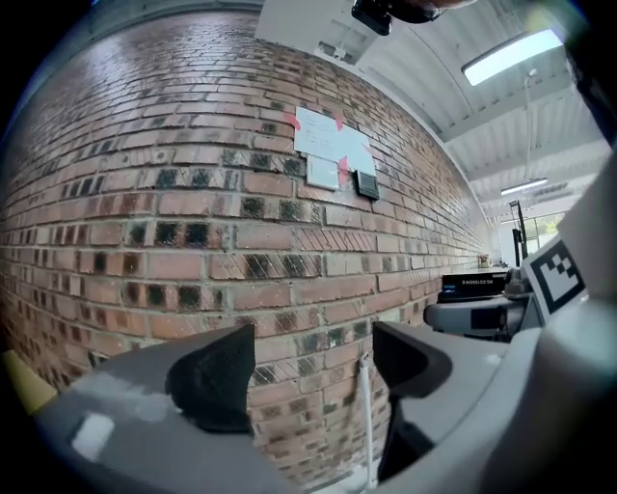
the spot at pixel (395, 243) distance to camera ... 457 millimetres
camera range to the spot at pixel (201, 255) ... 231 millimetres
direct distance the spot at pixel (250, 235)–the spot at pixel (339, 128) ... 478 millimetres
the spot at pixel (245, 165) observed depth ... 280 millimetres
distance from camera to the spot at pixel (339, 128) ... 419 millimetres
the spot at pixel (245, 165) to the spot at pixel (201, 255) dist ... 212 millimetres
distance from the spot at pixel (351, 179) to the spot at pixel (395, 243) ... 255 millimetres
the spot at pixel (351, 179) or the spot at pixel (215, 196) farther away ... the spot at pixel (351, 179)
